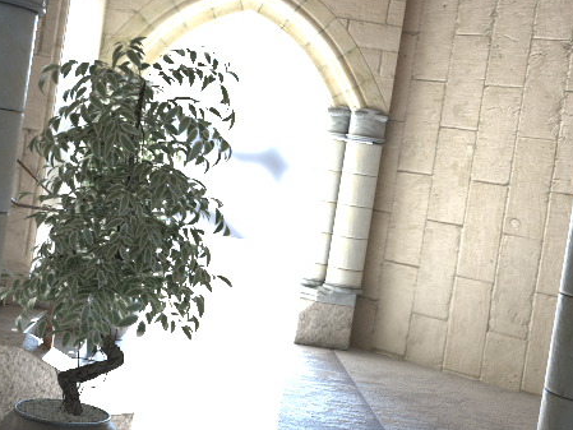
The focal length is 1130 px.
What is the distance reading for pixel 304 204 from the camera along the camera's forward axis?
33.1 feet

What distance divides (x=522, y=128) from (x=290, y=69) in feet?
9.30

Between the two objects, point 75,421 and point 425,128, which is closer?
point 75,421

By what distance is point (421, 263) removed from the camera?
8.21m

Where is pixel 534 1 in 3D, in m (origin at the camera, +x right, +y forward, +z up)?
(1.69, 7.76, 1.46)

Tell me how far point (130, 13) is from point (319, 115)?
252 centimetres

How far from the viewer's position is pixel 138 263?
3614 millimetres

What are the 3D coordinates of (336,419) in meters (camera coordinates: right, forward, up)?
(0.26, 5.90, -1.06)

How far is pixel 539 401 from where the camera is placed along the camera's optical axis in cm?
741

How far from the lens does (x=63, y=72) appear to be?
369 centimetres

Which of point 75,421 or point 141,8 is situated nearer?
point 75,421

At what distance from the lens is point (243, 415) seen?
18.6ft

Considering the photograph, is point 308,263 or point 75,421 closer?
point 75,421

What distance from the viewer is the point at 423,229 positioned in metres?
8.22

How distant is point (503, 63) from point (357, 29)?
1068mm

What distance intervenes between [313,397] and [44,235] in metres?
1.78

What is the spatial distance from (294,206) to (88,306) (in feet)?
21.6

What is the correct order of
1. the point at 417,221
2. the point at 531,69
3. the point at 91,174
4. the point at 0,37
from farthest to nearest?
1. the point at 417,221
2. the point at 531,69
3. the point at 91,174
4. the point at 0,37

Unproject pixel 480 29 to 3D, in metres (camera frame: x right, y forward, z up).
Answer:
(1.37, 8.02, 1.31)

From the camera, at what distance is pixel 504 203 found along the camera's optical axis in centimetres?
781

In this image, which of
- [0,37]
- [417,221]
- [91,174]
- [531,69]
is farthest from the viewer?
[417,221]

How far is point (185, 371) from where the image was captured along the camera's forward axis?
654 centimetres

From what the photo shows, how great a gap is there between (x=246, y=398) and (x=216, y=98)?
4.42m
